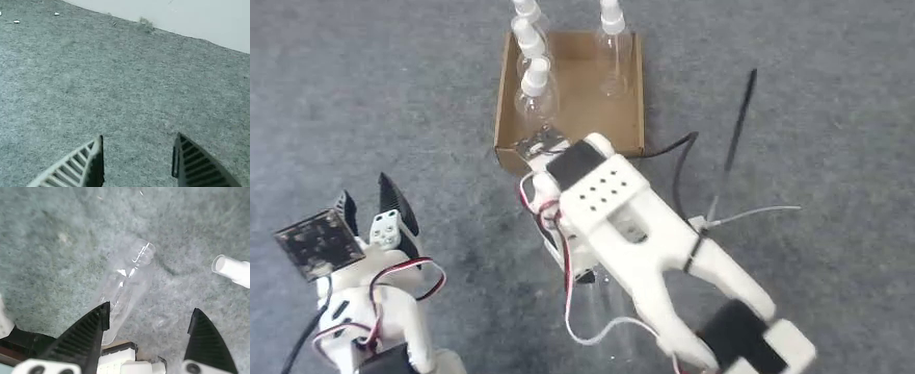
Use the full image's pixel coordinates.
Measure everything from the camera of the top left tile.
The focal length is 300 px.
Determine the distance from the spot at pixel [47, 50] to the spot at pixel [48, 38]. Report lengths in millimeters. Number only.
36
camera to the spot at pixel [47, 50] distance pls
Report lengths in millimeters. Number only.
452
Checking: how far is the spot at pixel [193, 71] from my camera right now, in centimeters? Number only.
42.8
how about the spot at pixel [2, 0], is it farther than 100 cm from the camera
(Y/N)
N
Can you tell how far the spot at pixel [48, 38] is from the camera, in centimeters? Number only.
47.8
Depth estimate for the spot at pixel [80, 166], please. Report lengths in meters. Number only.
0.111
